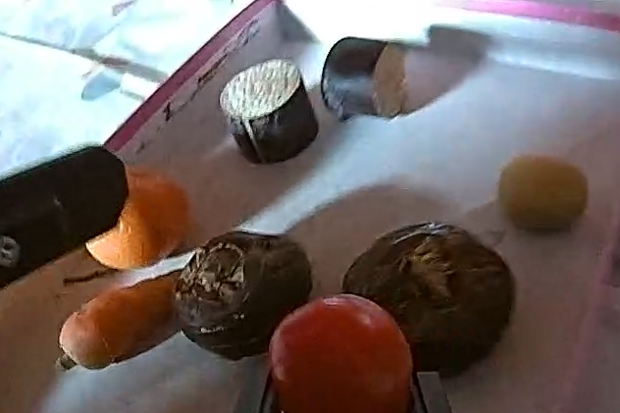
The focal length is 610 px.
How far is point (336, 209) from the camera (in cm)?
21.7
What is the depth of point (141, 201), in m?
0.20
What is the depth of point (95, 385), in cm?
18.7
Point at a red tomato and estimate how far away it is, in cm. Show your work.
Position in the image: (338, 355)
Edges: (275, 386), (411, 359)
Apparent size = sqrt((411 - 275)^2 + (386 - 359)^2) = 139 px
True size ≈ 2.7 cm
Distance = focal length * true size / apparent size = 610 * 2.7 / 139 = 11.8 cm
